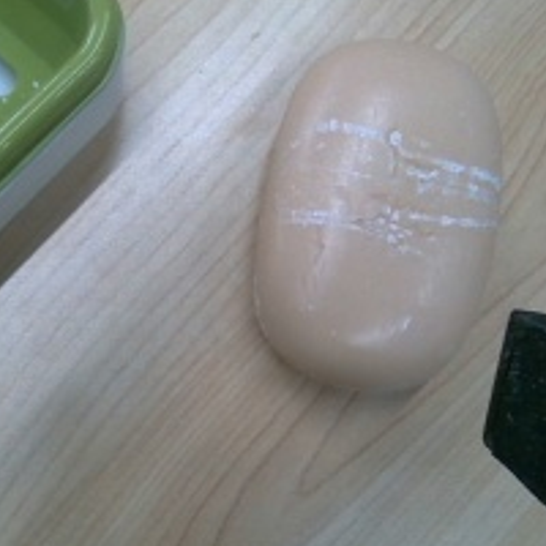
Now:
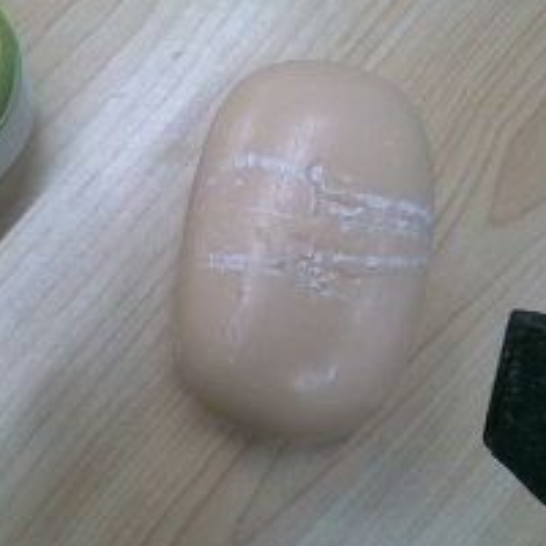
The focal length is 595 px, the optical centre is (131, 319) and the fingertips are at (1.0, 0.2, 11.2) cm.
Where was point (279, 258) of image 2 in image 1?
[358, 214]
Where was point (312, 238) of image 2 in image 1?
[390, 198]
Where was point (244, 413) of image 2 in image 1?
[317, 364]
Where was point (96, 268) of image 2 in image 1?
[175, 229]
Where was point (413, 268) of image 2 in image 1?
[484, 230]
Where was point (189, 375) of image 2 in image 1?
[266, 325]
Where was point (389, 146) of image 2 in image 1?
[463, 116]
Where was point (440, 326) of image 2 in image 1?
[502, 294]
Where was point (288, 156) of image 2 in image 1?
[368, 122]
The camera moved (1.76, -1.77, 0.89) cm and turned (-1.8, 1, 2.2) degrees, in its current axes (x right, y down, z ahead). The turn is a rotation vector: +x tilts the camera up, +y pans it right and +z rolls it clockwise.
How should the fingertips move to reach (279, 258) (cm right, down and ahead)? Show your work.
Same point in image 1: (358, 214)
Lens distortion: small
Corrected for the turn = (358, 214) rotated by (1.8, -1, -2.2) degrees = (343, 187)
Parallax in y = 187 - 258 = -71 px
Pixels from centre = 187 - 319 = -132 px
Depth = (focal length · move down - pixels from centre · move ahead) / parallax = (595 · (-1.77) - (-132) · 0.89) / (-71) = (-1053.15 - (-117.48)) / (-71) = -935.67 / (-71) = 13.2 cm
Right of the camera = (x - centre x) · depth / focal length = (279 - 131) · 13.2 / 595 = 3.3 cm
Down from the camera = (y - centre y) · depth / focal length = (258 - 319) · 13.2 / 595 = -1.4 cm
From the fingertips = (right, down, depth) - fingertips = (3.3, -1.4, 13.2) - (1.0, 0.2, 11.2) = (2.3, -1.6, 2.0) cm
Between the fingers? no
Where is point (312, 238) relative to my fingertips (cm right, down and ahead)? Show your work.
Same point in image 1: (390, 198)
Lens distortion: small
Corrected for the turn = (390, 198) rotated by (1.8, -1, -2.2) degrees = (374, 170)
Parallax in y = 170 - 238 = -68 px
Pixels from centre = 170 - 319 = -149 px
Depth = (focal length · move down - pixels from centre · move ahead) / parallax = (595 · (-1.77) - (-149) · 0.89) / (-68) = (-1053.15 - (-132.61)) / (-68) = -920.54 / (-68) = 13.5 cm
Right of the camera = (x - centre x) · depth / focal length = (312 - 131) · 13.5 / 595 = 4.1 cm
Down from the camera = (y - centre y) · depth / focal length = (238 - 319) · 13.5 / 595 = -1.8 cm
From the fingertips = (right, down, depth) - fingertips = (4.1, -1.8, 13.5) - (1.0, 0.2, 11.2) = (3.1, -2.0, 2.3) cm
Between the fingers? no
